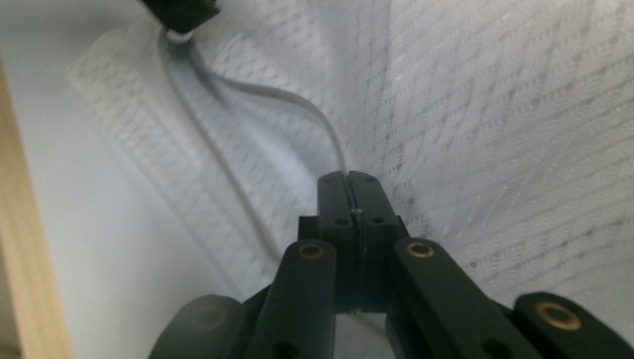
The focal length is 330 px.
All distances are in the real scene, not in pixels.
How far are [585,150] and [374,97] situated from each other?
0.072 metres

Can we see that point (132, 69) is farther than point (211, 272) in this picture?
Yes

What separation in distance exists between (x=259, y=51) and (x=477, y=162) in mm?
104

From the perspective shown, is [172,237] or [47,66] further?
[47,66]

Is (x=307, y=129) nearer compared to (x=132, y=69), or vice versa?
(x=307, y=129)

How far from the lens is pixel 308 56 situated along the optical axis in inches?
5.61

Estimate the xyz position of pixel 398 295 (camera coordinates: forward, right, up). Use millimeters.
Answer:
(70, 18, -25)

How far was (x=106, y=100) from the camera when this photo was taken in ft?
0.490

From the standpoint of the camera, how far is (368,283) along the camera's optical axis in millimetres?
78

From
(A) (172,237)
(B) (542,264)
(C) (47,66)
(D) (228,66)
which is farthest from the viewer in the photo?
(C) (47,66)

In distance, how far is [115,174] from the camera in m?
0.142

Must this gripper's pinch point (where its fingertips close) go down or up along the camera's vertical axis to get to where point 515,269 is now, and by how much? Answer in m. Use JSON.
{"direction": "down", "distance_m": 0.023}

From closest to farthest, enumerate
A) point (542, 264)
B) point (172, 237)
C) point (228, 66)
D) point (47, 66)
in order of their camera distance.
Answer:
point (542, 264) → point (172, 237) → point (228, 66) → point (47, 66)

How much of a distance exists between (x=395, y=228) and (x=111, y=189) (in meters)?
0.124

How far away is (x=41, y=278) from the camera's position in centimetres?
12.5

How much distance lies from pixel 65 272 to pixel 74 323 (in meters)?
0.021

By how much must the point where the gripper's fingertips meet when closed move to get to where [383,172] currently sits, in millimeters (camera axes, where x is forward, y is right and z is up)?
(11, 16, 9)

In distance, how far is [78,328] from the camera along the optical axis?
116 mm

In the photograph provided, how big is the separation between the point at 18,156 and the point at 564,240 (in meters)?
0.233

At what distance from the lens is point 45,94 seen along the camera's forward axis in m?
0.168

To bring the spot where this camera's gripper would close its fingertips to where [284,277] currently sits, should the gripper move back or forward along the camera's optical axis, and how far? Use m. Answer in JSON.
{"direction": "back", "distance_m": 0.051}

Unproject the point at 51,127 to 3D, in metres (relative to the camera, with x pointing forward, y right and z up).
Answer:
(0.161, -0.132, 0.026)

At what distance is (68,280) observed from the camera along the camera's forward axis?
0.124 m

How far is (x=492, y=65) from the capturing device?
0.394 feet

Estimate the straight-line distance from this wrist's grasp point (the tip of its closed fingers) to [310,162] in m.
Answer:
0.025

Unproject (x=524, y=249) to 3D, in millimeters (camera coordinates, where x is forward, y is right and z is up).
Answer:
(106, 68, -23)
